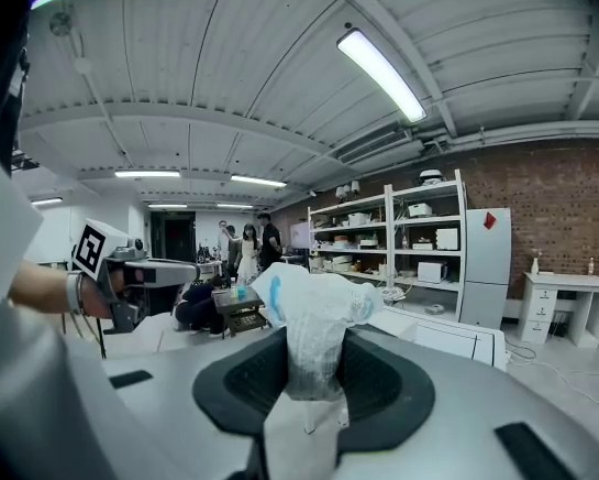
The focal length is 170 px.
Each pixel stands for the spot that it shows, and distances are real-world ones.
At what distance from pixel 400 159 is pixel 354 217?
52.07 inches

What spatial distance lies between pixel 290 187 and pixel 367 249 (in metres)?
3.037

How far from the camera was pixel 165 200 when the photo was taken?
5009 mm

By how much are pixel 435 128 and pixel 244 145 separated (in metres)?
3.107

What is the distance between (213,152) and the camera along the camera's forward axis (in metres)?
2.844

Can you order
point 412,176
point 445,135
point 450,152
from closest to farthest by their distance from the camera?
point 445,135 → point 450,152 → point 412,176

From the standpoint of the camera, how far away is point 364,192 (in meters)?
3.343

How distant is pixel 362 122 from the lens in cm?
205.8

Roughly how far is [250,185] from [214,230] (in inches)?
125.02

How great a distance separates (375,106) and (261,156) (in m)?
2.284

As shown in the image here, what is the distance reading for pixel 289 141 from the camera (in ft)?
7.757

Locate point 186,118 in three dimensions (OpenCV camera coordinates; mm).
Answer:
(-1369, -1445, 1565)

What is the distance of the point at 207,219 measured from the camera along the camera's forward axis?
264.23 inches

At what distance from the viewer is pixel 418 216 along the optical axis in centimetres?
199.2

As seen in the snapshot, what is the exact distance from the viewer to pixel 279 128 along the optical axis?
2.267 metres

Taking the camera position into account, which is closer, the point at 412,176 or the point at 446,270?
the point at 446,270

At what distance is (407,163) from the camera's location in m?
2.401

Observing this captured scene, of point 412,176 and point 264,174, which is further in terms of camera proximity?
point 264,174

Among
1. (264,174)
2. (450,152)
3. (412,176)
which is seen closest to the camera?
(450,152)

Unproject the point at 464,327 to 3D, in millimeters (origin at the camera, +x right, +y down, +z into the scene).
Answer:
(741, 392, 484)

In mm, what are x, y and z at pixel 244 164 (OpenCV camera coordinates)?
(-1228, -1662, 3489)

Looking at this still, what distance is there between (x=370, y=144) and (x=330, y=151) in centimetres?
66.3
